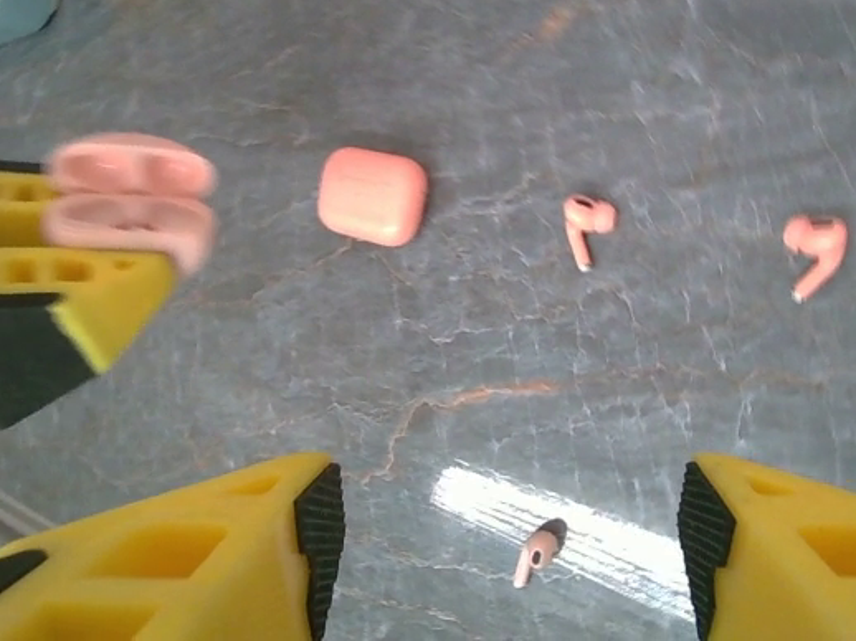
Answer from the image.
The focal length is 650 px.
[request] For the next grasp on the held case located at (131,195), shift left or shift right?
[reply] left
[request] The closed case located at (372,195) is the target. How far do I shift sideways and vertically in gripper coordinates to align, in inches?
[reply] 2.6 to the left; 1.8 down
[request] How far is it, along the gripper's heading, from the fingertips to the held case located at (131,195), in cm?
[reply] 12.9
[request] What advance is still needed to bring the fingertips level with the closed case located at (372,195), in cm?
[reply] 22.5
